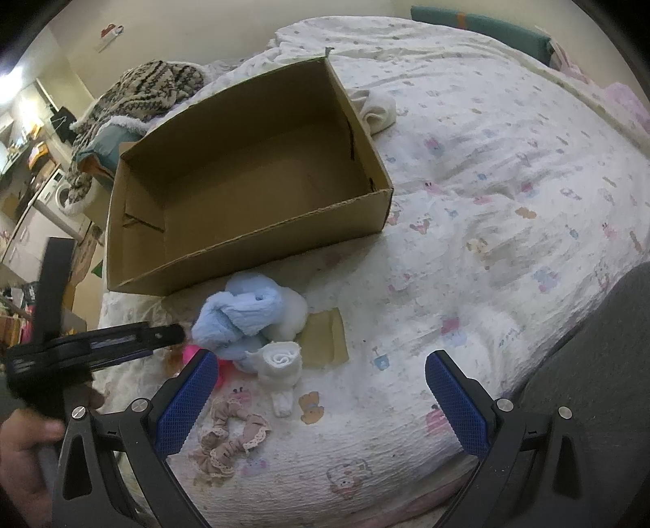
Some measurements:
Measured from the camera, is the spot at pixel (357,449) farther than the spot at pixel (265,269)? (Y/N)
N.
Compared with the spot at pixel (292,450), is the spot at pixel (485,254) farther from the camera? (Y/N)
Y.
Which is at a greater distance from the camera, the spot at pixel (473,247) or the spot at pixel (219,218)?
The spot at pixel (219,218).
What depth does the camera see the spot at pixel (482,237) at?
19.3 cm.
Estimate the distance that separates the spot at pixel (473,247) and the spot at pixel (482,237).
1.5 cm.
